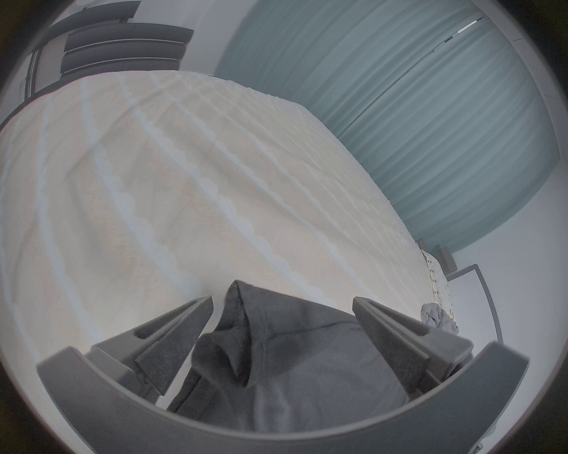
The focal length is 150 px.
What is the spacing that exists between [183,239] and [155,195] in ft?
0.168

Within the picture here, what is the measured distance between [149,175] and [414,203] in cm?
163.1

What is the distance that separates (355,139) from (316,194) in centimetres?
115.7

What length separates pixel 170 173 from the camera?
131 millimetres

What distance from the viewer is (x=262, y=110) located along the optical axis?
1.241ft

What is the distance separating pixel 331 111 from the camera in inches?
41.08

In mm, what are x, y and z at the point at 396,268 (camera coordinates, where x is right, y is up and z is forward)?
(338, -125, 387)

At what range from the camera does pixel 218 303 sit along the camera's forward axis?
0.107 metres

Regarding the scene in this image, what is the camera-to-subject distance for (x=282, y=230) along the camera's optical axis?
185 mm

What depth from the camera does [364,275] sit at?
0.251 m

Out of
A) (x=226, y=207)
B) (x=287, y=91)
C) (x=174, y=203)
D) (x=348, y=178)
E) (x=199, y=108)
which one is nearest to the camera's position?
(x=174, y=203)

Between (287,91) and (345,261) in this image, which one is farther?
(287,91)

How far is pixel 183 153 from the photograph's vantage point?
0.151 metres

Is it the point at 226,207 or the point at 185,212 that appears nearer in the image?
the point at 185,212

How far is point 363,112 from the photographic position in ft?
3.079

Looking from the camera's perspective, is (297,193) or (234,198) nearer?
(234,198)

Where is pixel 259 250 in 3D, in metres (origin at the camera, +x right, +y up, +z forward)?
(-0.025, -0.024, 0.153)

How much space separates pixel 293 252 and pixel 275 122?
1.245 feet

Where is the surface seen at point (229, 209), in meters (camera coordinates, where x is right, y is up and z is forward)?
(-0.057, 0.018, 0.155)

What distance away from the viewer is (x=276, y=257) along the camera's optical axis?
0.162m

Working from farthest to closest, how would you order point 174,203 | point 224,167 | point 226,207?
1. point 224,167
2. point 226,207
3. point 174,203

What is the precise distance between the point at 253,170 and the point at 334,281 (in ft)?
0.630

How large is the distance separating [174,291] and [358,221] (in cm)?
37.5
